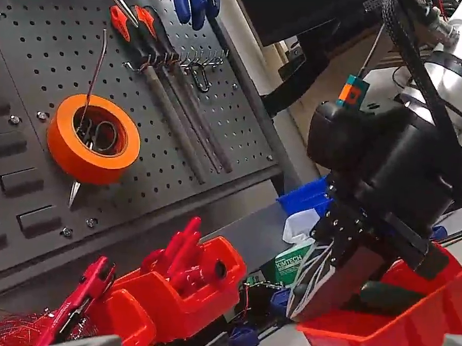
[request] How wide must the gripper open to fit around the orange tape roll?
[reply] Close to 11.3 cm.
